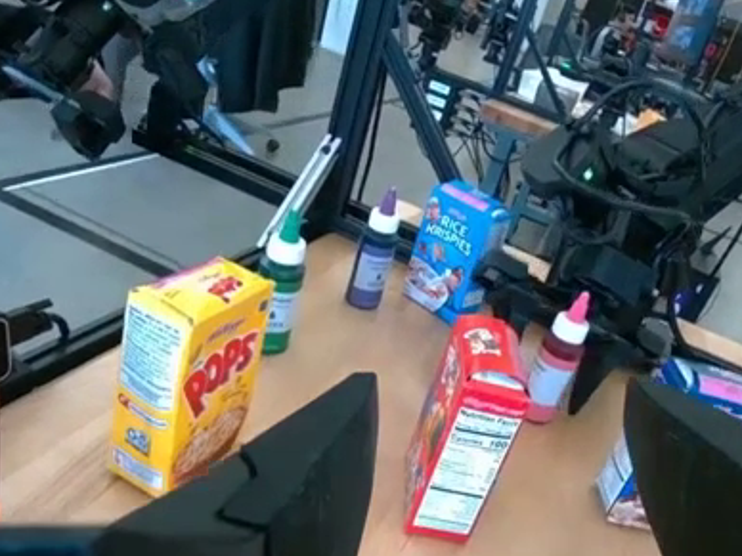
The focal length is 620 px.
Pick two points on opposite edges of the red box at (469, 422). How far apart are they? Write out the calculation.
Actual size ≈ 13.8 cm
Endpoints: (429, 533), (505, 323)
Size in pixels = √((505 − 429)² + (533 − 323)²) = 223 px
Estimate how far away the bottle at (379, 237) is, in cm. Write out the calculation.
Actual size ≈ 11.8 cm
Endpoints: (360, 308), (393, 190)
Size in pixels = √((393 − 360)² + (308 − 190)²) = 123 px
Depth = focal length × actual size ÷ size in pixels = 620 × 11.8 ÷ 123 = 59.5 cm
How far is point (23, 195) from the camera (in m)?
2.20
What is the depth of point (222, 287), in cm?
33.1
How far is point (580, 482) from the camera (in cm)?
48.0
